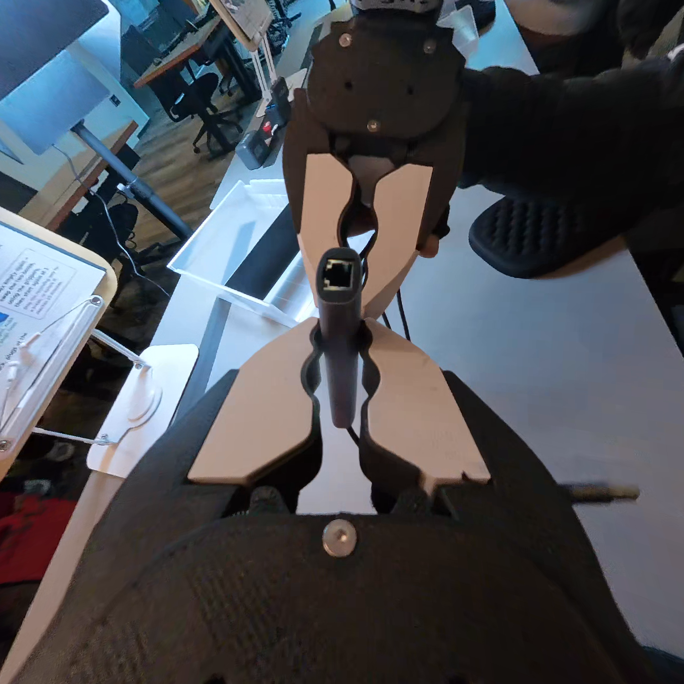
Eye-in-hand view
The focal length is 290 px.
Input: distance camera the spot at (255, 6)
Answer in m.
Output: about 0.837 metres
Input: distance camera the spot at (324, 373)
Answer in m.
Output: about 0.372 metres
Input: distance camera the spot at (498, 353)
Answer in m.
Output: about 0.310 metres
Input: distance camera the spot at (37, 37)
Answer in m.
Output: about 0.301 metres
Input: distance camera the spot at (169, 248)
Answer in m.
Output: about 2.424 metres
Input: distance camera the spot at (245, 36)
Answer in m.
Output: about 0.767 metres
